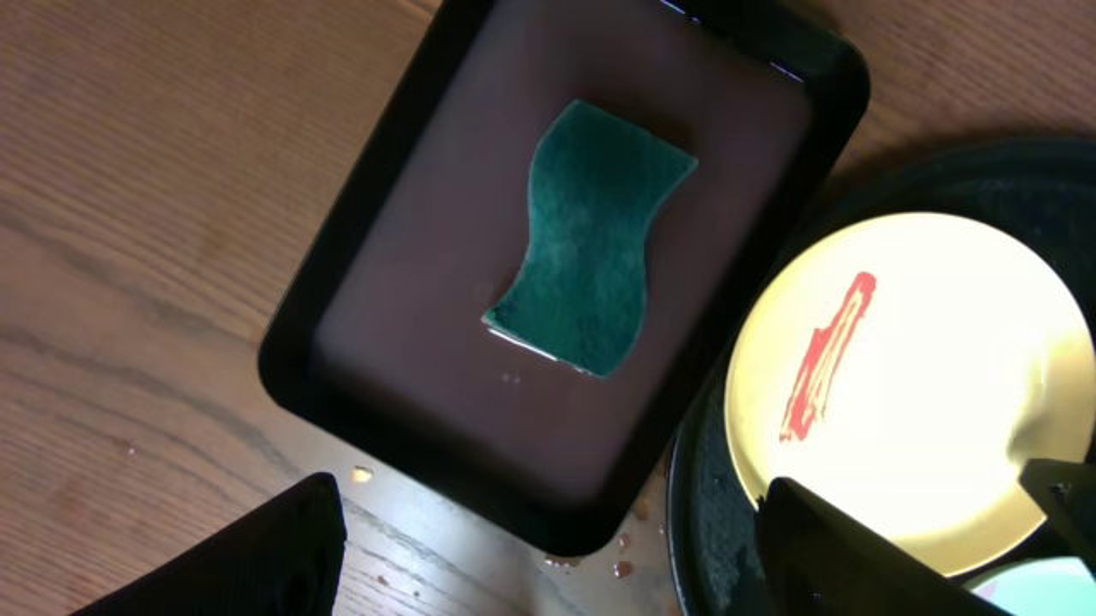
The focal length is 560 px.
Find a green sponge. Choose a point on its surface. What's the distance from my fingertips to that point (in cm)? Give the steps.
Where the fingertips would meet: pixel (545, 505), depth ≈ 9.5 cm
Green sponge: pixel (607, 171), depth ≈ 25.8 cm
Ahead = object depth − fingertip depth = 25.8 − 9.5 = 16.3 cm
Right of the fingertips ≈ 2.7 cm
Down from the fingertips ≈ -9.8 cm
Distance = √(ahead² + right² + down²) = √(16.3² + 2.7² + (-9.8)²) = 19.2 cm
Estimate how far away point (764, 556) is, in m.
0.10
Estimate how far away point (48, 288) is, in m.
0.29
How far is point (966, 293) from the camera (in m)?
0.28
